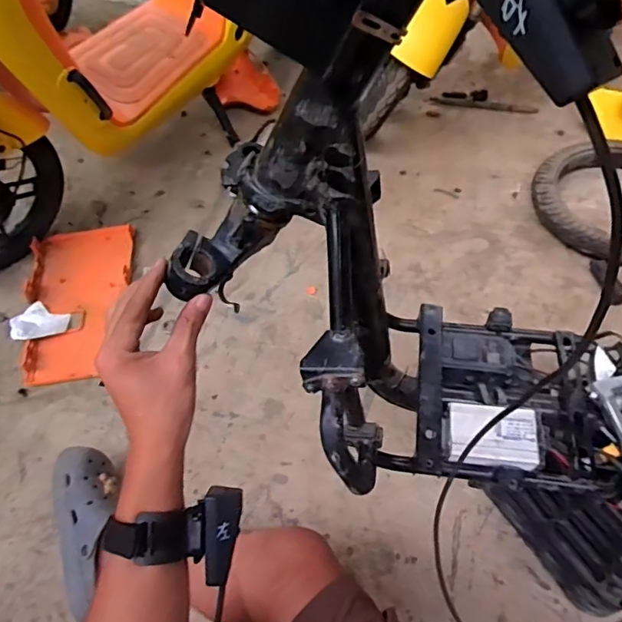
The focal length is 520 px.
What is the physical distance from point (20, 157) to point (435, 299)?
85.0 centimetres

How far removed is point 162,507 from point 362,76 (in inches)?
12.78

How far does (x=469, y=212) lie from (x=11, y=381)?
1054mm

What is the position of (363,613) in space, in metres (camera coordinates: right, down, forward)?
(0.050, 0.290, 0.489)

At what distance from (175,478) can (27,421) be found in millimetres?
671

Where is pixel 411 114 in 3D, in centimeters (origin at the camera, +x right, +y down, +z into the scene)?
(27.0, -52.5, 142.8)

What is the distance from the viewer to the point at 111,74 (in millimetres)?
1137

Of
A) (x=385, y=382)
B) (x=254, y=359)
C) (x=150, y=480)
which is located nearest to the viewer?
(x=150, y=480)

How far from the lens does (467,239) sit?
3.951 ft

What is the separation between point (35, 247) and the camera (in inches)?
43.11

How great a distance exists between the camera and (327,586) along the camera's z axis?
1.637 ft

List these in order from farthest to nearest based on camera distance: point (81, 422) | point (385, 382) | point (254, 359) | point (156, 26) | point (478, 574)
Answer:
point (156, 26)
point (254, 359)
point (81, 422)
point (478, 574)
point (385, 382)

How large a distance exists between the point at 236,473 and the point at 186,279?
1.855ft

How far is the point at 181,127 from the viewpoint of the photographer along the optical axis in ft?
4.600

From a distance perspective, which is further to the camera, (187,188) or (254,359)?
(187,188)

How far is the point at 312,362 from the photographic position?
0.420 metres

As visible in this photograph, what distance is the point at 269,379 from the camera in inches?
40.83

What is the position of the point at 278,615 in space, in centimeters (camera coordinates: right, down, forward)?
(-3.1, 29.3, 48.7)

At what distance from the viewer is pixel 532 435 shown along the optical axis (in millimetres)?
602

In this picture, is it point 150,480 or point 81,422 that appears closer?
point 150,480

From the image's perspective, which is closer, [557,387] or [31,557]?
[557,387]

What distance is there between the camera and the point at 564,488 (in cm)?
59.3

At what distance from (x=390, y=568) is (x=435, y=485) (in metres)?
0.151
